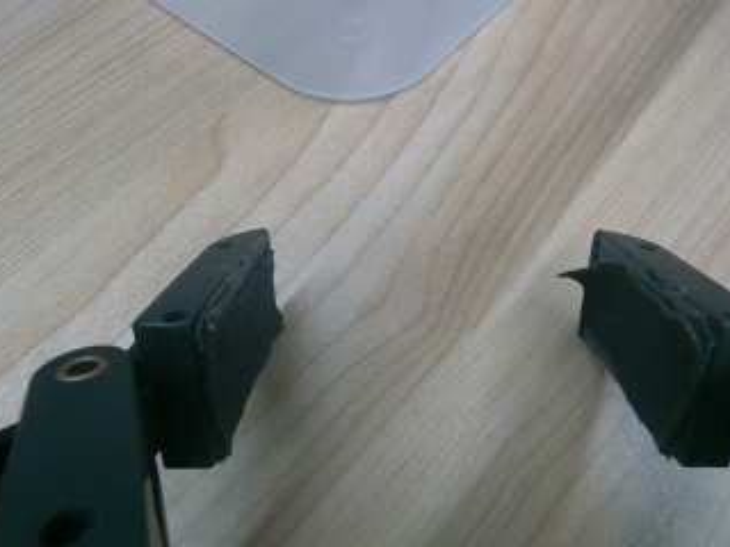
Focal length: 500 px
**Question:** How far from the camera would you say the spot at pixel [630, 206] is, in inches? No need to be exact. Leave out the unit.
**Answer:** 5

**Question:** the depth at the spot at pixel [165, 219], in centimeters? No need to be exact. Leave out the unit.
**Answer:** 12

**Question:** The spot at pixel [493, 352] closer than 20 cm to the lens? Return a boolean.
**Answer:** True

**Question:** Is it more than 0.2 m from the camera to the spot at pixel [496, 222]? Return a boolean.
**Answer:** False

